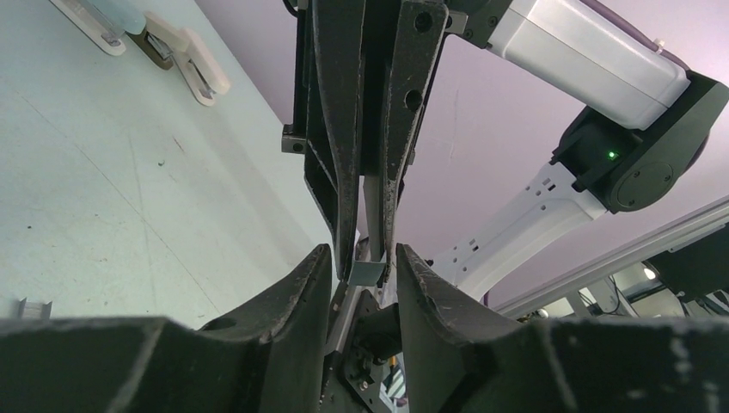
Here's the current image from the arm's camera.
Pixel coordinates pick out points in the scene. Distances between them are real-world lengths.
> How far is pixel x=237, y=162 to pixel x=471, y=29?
35.7 cm.
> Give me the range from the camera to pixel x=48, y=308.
21.7 cm.
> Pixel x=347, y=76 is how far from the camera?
15.7 cm.
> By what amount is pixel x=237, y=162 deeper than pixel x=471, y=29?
25.7 cm.
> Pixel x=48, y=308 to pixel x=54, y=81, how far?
20.3 cm.
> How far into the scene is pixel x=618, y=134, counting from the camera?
34.2 cm.
